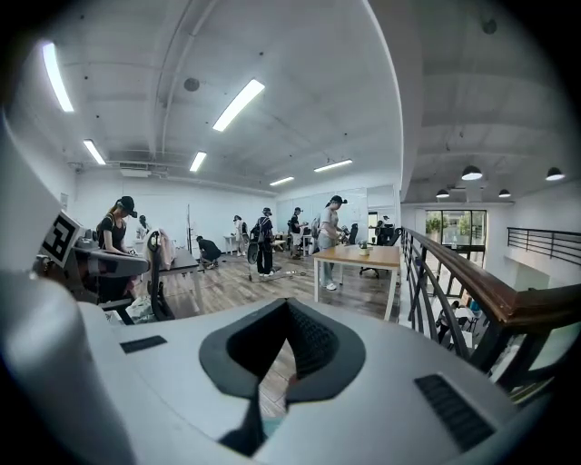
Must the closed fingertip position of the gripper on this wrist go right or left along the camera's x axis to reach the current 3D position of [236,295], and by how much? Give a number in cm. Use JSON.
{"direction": "left", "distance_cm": 89.5}

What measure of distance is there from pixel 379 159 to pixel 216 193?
6.226 meters

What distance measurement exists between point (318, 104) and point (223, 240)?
5.452 meters

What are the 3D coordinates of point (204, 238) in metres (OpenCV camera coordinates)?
(-3.288, 0.299, 4.804)

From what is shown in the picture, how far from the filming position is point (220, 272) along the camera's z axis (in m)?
3.253

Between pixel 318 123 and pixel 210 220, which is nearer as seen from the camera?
pixel 318 123

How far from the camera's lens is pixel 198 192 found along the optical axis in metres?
4.676

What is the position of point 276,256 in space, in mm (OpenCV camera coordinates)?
(-488, 941, 4907)

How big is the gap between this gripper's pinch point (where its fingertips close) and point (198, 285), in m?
1.724

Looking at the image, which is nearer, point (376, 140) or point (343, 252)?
point (343, 252)

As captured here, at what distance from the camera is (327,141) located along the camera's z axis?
144.70 inches

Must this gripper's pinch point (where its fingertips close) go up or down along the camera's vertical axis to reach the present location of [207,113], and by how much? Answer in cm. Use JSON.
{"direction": "up", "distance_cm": 269.5}

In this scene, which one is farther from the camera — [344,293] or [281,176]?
[281,176]

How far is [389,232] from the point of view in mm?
4591

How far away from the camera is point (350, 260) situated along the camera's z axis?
1408 millimetres

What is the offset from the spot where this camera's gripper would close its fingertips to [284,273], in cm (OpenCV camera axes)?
(-11.7, 96.6, 304.2)

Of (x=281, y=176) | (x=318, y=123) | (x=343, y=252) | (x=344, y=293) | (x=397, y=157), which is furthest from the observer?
(x=281, y=176)

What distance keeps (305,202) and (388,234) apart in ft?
11.909

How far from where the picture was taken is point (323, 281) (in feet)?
7.699

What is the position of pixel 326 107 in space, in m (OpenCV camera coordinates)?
(0.813, -2.743, 2.397)

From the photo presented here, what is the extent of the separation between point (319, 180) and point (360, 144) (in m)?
2.158

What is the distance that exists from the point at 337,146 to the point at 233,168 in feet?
13.515

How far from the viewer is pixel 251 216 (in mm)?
6170

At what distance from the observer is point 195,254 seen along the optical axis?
449.0 centimetres

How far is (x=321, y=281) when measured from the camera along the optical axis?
93.11 inches

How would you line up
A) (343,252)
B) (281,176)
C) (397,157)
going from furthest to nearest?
1. (281,176)
2. (397,157)
3. (343,252)

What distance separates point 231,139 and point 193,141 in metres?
1.151
